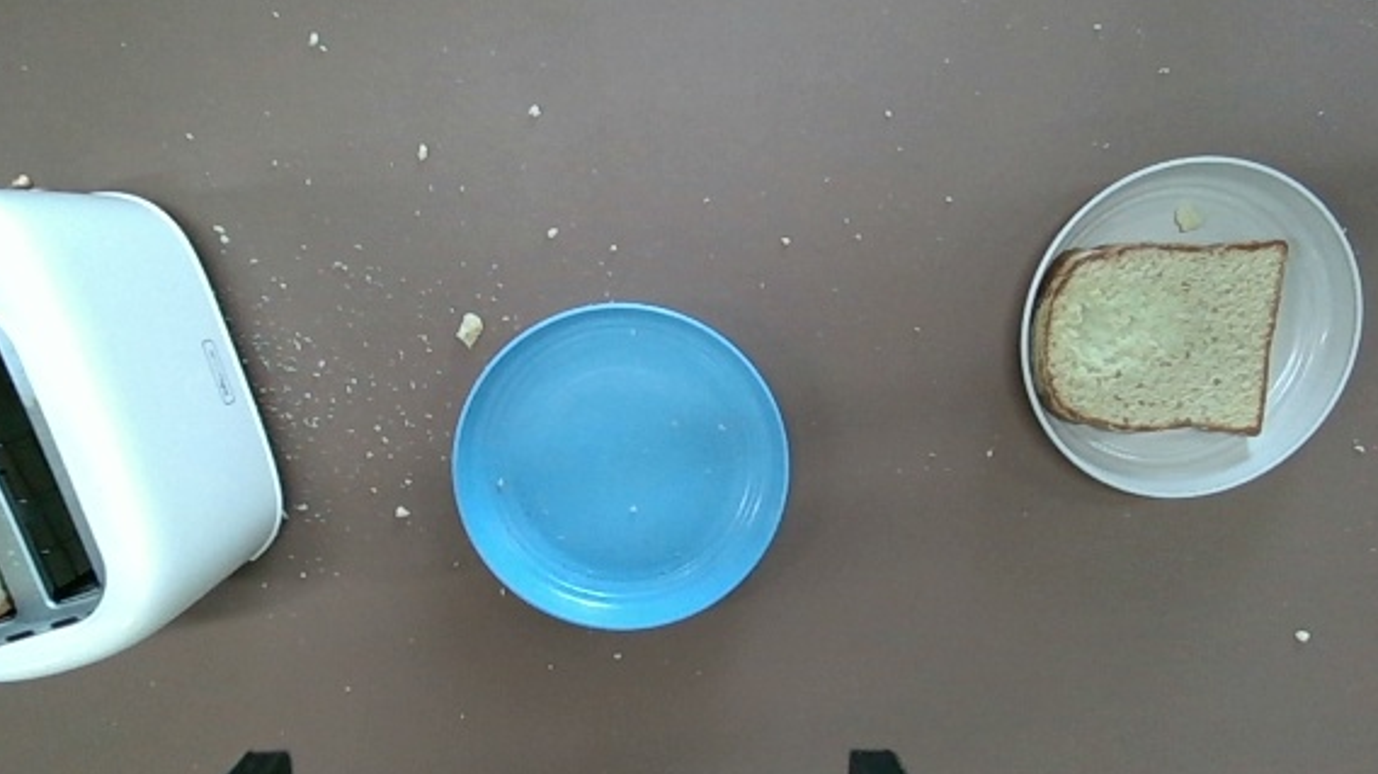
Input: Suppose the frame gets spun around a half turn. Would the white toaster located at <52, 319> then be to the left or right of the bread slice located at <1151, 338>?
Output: right
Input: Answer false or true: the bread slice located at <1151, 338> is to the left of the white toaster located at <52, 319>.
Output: false
